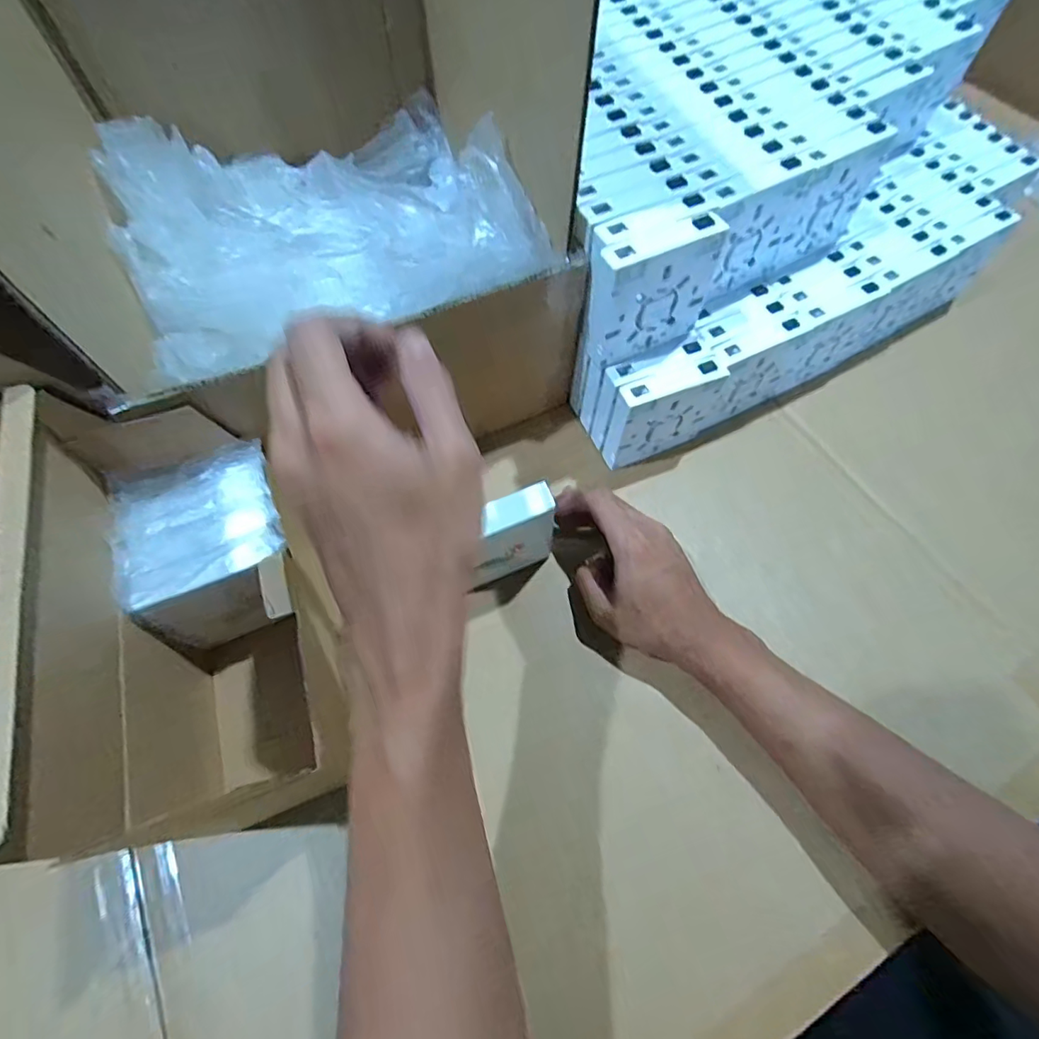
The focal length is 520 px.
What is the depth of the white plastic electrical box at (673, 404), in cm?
42.4
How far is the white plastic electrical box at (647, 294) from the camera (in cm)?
36.7
